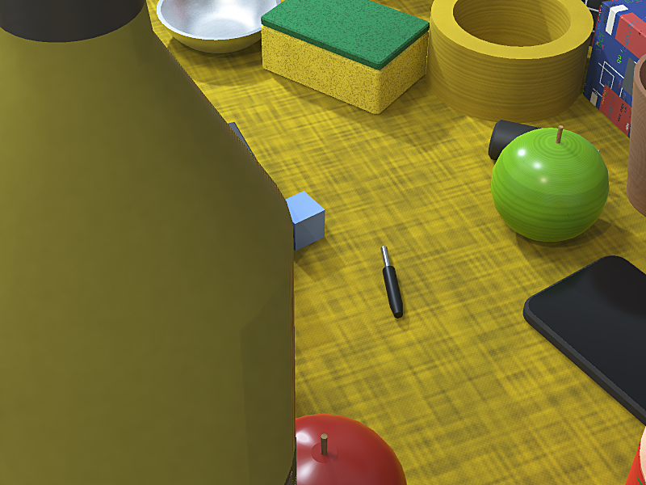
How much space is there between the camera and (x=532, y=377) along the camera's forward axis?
526mm

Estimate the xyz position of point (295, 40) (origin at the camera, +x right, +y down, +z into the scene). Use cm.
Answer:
(-1.8, -13.1, 69.0)

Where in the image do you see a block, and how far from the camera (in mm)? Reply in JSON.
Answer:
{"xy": [306, 220], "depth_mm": 582}

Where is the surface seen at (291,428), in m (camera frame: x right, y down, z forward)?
(-0.008, 0.050, 0.289)

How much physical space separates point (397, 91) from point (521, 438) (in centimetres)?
27.6

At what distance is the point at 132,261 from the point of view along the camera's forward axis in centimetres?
21.7

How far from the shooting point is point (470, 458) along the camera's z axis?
1.606 feet

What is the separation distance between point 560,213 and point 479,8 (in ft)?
0.711

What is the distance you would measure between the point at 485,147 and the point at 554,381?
18.9cm

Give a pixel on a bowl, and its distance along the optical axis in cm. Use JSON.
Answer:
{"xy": [215, 23], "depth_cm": 76.1}

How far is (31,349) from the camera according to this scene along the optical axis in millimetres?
220

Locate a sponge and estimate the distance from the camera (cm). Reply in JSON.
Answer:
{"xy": [346, 48], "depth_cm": 67.0}

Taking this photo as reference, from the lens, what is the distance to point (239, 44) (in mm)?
717

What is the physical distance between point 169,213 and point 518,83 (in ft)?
1.567

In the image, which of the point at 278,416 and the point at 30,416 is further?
the point at 278,416

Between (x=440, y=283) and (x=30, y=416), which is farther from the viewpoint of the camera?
(x=440, y=283)

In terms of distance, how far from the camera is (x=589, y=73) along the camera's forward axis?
2.267 ft

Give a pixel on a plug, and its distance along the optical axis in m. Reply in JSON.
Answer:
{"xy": [392, 284], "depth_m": 0.563}

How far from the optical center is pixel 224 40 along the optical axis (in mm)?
708

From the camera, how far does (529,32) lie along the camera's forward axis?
733 millimetres

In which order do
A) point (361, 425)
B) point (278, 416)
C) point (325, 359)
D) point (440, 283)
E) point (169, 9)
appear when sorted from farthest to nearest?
point (169, 9), point (440, 283), point (325, 359), point (361, 425), point (278, 416)
